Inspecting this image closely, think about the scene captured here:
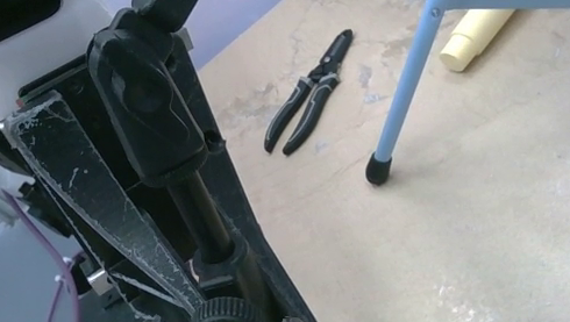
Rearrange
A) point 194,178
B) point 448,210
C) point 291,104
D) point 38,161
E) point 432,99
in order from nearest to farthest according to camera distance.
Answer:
point 194,178 → point 38,161 → point 448,210 → point 432,99 → point 291,104

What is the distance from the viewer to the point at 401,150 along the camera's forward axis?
0.46 m

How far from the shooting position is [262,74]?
68.3 centimetres

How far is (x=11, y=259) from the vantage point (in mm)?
760

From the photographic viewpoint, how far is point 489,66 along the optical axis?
0.47 m

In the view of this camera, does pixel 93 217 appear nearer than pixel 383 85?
Yes

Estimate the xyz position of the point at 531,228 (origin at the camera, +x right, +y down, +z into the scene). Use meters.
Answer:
(0.163, 0.046, 0.353)

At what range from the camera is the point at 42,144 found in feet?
0.55

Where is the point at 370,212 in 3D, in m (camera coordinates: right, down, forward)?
(0.071, 0.044, 0.436)

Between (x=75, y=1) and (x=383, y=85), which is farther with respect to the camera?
(x=383, y=85)

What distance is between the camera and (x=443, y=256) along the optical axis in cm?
37.3

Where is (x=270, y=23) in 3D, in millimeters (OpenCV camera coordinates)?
(-24, -199, 757)

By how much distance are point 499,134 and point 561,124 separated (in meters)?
0.04

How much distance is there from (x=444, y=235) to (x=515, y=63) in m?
0.17

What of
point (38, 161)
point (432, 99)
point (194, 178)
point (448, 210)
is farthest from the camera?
point (432, 99)

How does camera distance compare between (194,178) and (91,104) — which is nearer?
(194,178)

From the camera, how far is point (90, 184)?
0.557 feet

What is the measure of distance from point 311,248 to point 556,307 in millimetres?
194

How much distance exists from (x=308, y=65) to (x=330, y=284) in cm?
30.8

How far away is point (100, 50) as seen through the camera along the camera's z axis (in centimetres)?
11.9

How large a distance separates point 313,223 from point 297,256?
0.112 ft

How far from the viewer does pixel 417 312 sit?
357mm

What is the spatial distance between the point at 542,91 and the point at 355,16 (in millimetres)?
276
